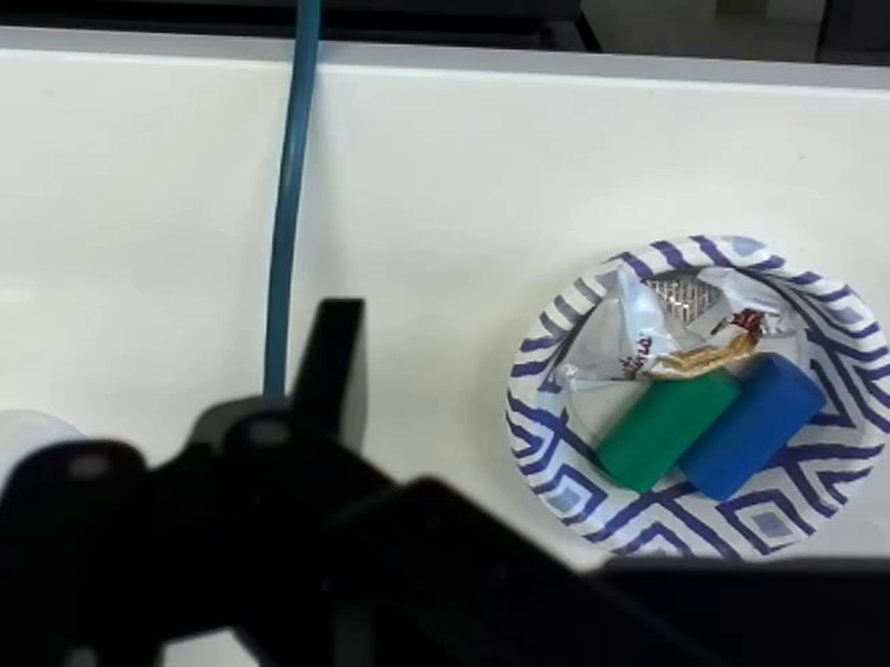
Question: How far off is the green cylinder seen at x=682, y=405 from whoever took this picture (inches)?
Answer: About 16.0 in from the camera.

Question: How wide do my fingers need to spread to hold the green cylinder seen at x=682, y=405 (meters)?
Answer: Around 0.027 m across.

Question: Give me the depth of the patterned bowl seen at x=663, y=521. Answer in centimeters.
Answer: Roughly 42.8 cm.

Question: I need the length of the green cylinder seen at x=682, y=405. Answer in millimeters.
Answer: About 63 mm, I think.

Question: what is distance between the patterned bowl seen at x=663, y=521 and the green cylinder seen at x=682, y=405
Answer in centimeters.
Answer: Roughly 5.8 cm in a straight line.

